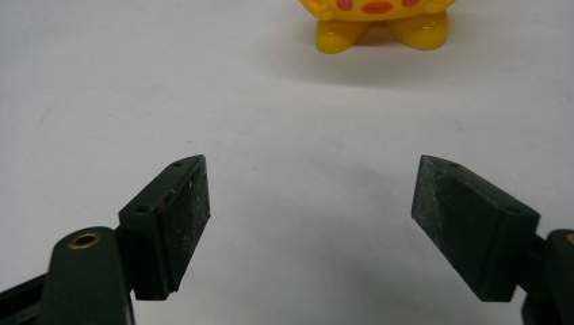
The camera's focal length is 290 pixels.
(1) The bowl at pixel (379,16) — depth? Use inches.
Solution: 6.6 in
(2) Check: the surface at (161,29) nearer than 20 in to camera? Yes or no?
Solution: yes
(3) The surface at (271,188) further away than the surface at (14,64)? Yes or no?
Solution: no
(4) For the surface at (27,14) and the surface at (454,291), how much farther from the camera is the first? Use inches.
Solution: 10.7 in
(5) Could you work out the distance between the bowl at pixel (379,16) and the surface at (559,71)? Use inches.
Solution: 4.0 in
